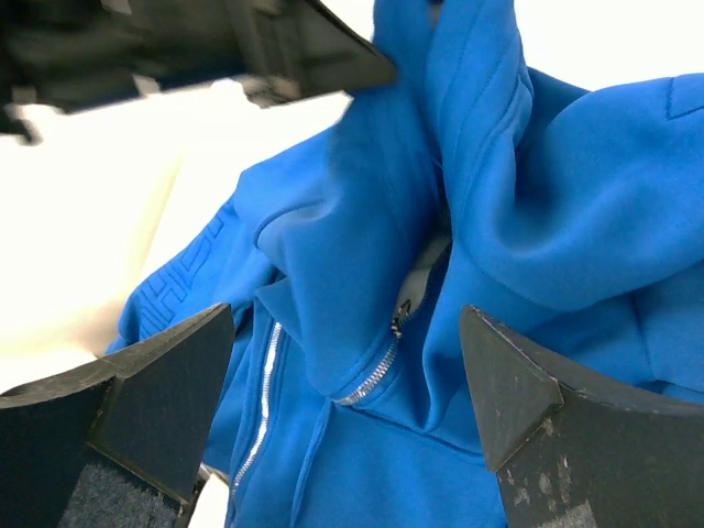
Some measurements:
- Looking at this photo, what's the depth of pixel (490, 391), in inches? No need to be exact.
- 4 inches
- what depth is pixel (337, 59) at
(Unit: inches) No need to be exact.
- 10 inches
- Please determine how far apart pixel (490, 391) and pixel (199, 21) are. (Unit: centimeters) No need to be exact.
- 22 centimeters
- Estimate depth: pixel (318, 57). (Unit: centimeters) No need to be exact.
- 25 centimeters
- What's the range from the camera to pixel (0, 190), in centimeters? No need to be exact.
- 59 centimeters
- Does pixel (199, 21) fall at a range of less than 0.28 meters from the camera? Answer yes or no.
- Yes
